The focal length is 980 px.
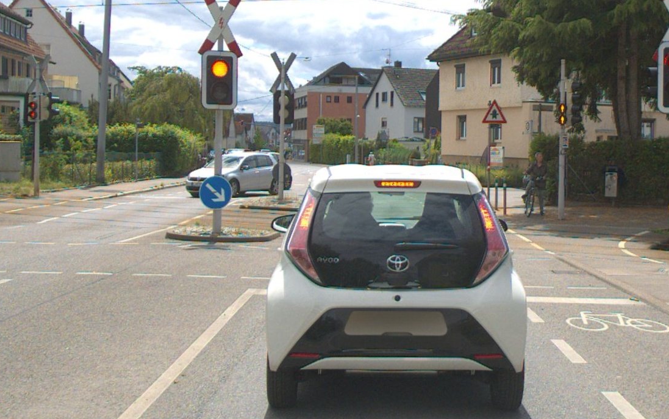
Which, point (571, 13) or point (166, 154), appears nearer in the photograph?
point (571, 13)

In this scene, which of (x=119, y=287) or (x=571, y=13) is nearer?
(x=119, y=287)

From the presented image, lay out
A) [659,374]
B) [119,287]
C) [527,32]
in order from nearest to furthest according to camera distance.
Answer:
[659,374], [119,287], [527,32]

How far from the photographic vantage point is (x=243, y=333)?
8774 mm

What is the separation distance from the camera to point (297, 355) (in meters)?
5.71

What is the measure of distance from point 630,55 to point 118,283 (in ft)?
67.5

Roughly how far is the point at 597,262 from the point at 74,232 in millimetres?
10252

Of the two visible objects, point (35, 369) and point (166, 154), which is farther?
point (166, 154)

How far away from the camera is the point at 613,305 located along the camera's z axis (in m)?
10.8

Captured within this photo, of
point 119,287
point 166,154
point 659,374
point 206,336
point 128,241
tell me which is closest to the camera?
point 659,374

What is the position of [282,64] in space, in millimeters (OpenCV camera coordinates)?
(-1624, -4294, 30673)

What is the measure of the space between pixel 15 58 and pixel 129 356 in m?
59.5

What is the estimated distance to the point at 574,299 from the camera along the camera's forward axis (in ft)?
36.8

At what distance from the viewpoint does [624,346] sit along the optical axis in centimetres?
825

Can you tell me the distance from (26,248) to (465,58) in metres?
42.4

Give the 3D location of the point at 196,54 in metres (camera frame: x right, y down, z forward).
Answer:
(-2.47, -2.65, 17.80)

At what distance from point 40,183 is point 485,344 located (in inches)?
1130

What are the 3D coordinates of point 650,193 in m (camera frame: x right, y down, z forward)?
(9.17, -0.43, 28.08)

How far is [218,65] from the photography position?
17.9 m

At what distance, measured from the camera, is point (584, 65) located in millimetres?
26488

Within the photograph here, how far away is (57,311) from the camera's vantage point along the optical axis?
987 centimetres

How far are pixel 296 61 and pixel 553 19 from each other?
27.6 feet

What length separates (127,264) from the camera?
14.1 meters
